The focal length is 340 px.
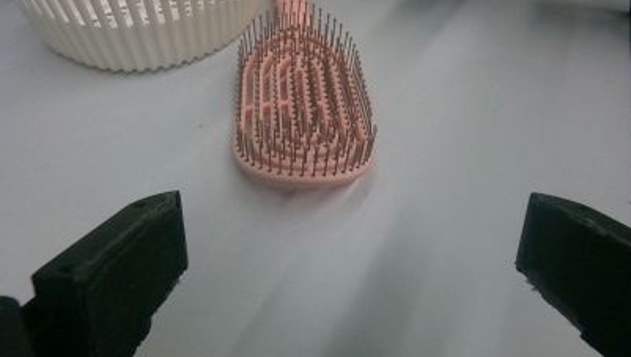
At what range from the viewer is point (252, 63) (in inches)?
8.29

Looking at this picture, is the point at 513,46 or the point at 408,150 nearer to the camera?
the point at 408,150

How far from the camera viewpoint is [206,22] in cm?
20.3

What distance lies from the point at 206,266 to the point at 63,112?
123 millimetres

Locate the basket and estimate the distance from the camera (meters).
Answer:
[136, 29], 0.182 meters

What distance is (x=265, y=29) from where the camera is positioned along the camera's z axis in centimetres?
24.8

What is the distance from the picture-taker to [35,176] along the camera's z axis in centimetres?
16.1

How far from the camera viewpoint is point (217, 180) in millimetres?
170

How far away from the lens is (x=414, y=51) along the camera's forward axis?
258mm

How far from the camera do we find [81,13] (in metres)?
0.174

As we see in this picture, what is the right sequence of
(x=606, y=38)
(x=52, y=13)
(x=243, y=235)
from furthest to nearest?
(x=606, y=38) → (x=52, y=13) → (x=243, y=235)

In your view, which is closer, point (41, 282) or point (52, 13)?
point (41, 282)

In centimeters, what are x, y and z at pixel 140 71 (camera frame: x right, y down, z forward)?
(-10.4, -6.4, 20.5)

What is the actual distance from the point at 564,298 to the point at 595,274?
1.0 centimetres

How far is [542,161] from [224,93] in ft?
0.641

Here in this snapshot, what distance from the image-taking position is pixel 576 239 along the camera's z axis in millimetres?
70

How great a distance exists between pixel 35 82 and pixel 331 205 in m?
0.183

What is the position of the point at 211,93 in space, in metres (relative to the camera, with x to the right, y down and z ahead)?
(-0.062, -0.051, 0.206)

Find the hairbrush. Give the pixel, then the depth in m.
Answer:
(304, 110), 0.182 m
